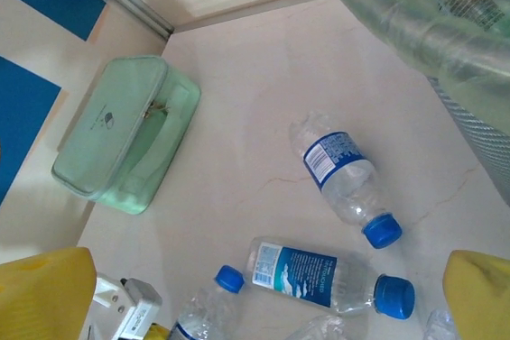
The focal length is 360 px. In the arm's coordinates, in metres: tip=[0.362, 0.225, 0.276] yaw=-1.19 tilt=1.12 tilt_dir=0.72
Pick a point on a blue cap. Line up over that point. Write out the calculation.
Blue cap: pixel (394, 290)
Where the gripper would land: (457, 324)
Offset right in the picture ≈ -0.032 m
Offset up in the picture ≈ 0.022 m
Picture right, in the arm's axes = (cos(yaw), sin(yaw)) = (cos(-1.19), sin(-1.19)) = (0.372, -0.928)
Picture up, in the arm's axes = (-sin(yaw), cos(yaw)) = (0.928, 0.372)
Move = offset right × picture right + offset up × picture up = -0.032 × (0.372, -0.928) + 0.022 × (0.928, 0.372) = (0.009, 0.038) m
New position = tip + move = (0.362, 0.225) + (0.009, 0.038) = (0.371, 0.263) m
Distance to move = √(0.009² + 0.038²) = 0.039 m
Lined up before moving (within 0.02 m)? 0.039 ≥ 0.02, so no
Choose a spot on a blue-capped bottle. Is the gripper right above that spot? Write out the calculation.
Blue-capped bottle: pixel (345, 178)
Where the gripper would land: (457, 324)
Offset right in the picture ≈ -0.057 m
Offset up in the picture ≈ 0.120 m
Picture right, in the arm's axes = (cos(yaw), sin(yaw)) = (cos(-1.19), sin(-1.19)) = (0.372, -0.928)
Picture up, in the arm's axes = (-sin(yaw), cos(yaw)) = (0.928, 0.372)
Move = offset right × picture right + offset up × picture up = -0.057 × (0.372, -0.928) + 0.120 × (0.928, 0.372) = (0.090, 0.098) m
New position = tip + move = (0.362, 0.225) + (0.090, 0.098) = (0.452, 0.323) m
Distance to move = √(0.090² + 0.098²) = 0.133 m
Lined up (within 0.02 m)? 0.133 ≥ 0.02, so no
